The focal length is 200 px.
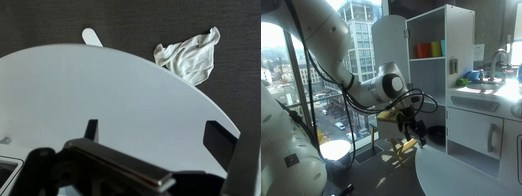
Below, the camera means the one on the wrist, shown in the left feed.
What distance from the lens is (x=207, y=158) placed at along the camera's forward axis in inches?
19.37

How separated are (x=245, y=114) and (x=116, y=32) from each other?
0.91 m

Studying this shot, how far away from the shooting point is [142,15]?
1.09m

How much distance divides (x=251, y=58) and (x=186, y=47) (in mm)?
338

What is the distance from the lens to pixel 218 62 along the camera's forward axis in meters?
1.14

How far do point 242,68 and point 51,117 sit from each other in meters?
1.04

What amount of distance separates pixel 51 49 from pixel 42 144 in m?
0.30

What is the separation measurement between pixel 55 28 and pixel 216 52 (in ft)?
3.06

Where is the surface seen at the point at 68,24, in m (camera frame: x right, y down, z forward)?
(-0.369, -0.438, 1.165)

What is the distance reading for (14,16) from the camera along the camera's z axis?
46.39 inches

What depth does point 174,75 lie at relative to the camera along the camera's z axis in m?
0.43

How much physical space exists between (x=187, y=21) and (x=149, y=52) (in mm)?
256

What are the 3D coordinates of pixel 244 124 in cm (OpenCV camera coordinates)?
(69.0, 16.2, 127.6)

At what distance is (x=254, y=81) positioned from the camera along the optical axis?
1.16 m

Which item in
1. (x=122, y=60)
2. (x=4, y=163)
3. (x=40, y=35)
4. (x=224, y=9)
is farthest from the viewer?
(x=40, y=35)

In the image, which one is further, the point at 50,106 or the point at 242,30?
the point at 242,30

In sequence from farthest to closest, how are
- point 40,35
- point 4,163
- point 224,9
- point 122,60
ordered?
point 40,35
point 224,9
point 4,163
point 122,60

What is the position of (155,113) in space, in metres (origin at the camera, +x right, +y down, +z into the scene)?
(0.055, 0.036, 0.465)

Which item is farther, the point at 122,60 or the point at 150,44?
the point at 150,44

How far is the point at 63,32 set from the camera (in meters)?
1.19

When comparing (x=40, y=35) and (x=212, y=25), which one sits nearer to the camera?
(x=212, y=25)

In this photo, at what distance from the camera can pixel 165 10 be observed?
106.3 cm

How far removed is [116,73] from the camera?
43.7 cm
